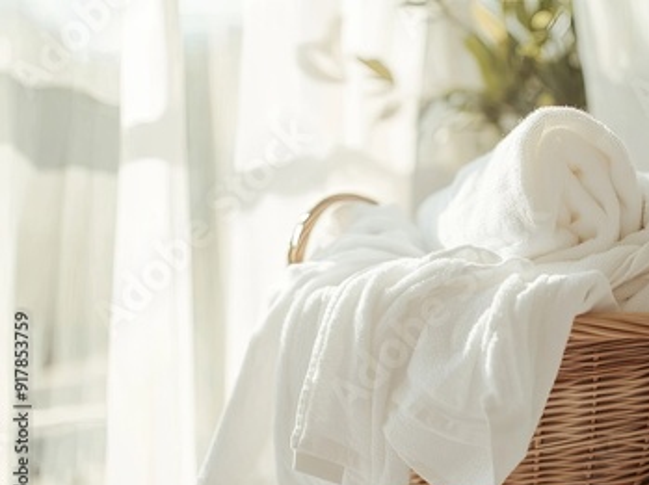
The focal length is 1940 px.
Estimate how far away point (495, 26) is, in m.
2.282
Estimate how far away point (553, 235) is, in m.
1.552
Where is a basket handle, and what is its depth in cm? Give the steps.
Position in the image: (311, 222)
Edge pixels: (289, 249), (354, 194)
Apparent size = √((354 - 289)² + (249 - 194)²) = 85 px
Physical size ≈ 8.0 cm
Depth = focal length × physical size / apparent size = 1940 × 8.0 / 85 = 182.6 cm
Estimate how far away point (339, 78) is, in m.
2.029
